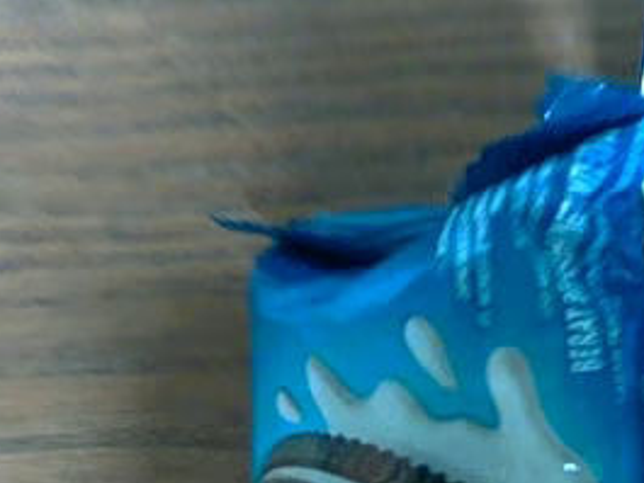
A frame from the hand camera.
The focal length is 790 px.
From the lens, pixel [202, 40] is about 126 millimetres away.
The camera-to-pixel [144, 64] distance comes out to 127 millimetres.
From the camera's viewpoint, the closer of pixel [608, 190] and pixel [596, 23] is pixel [608, 190].
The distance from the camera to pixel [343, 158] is 118 millimetres.
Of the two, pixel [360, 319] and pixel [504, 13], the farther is pixel [504, 13].
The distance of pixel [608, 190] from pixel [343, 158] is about 55 millimetres.
